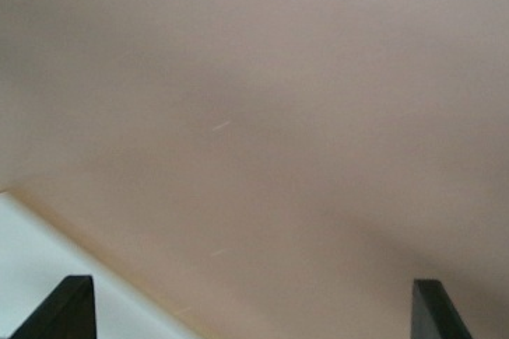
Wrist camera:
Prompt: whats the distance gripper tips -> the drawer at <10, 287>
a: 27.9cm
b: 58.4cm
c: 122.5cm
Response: a

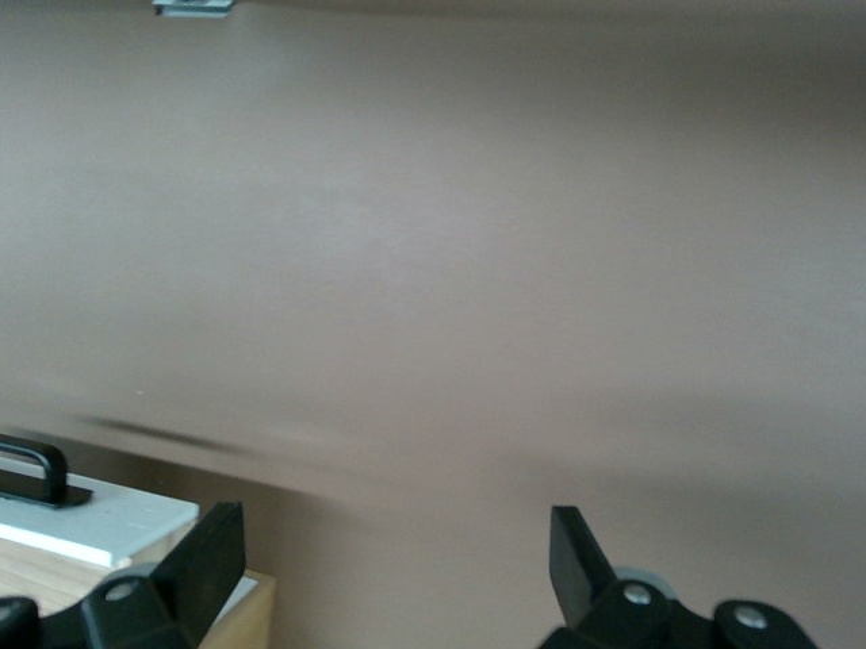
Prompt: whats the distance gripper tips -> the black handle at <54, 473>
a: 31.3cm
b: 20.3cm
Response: a

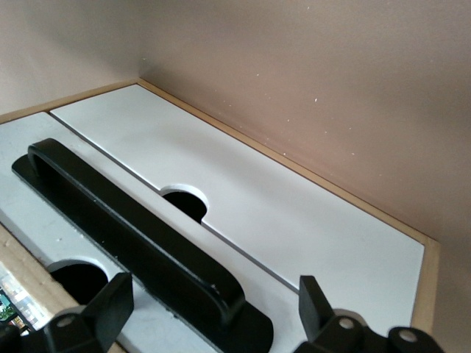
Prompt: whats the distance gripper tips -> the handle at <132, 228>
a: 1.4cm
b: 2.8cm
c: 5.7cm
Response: c

